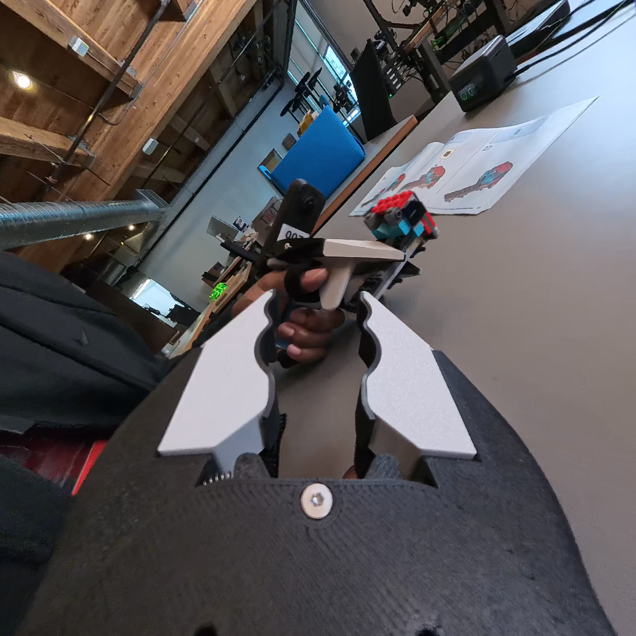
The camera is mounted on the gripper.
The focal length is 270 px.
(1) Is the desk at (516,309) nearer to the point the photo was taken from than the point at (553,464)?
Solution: no
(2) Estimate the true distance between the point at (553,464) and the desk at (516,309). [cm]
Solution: roughly 8.6 cm
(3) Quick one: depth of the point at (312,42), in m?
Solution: roughly 4.954 m
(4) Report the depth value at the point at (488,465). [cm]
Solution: roughly 6.1 cm
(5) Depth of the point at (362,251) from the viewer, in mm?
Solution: roughly 200 mm
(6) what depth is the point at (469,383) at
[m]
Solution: roughly 0.082 m
